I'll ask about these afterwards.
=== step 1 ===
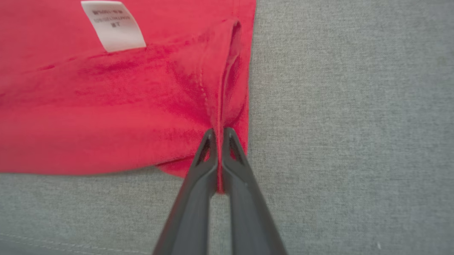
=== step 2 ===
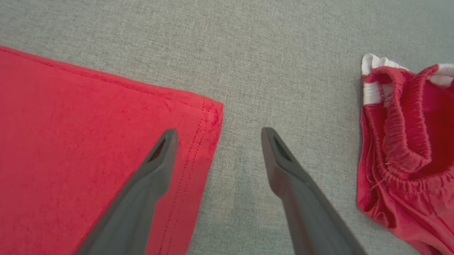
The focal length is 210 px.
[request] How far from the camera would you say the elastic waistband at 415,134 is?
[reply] about 159 mm
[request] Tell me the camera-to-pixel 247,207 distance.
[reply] about 159 mm
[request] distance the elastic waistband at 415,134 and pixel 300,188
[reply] about 139 mm
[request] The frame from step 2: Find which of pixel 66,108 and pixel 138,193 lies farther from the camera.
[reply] pixel 66,108
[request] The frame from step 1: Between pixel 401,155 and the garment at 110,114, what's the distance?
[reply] about 195 mm
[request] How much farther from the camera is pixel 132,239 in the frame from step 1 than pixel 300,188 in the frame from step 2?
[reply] 64 mm
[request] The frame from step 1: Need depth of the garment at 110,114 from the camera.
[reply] about 149 mm
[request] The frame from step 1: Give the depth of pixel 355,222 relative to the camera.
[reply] about 130 mm
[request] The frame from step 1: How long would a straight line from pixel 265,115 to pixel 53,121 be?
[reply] about 158 mm
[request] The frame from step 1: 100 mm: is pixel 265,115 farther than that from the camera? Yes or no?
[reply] yes
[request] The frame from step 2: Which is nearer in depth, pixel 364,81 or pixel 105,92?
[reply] pixel 105,92
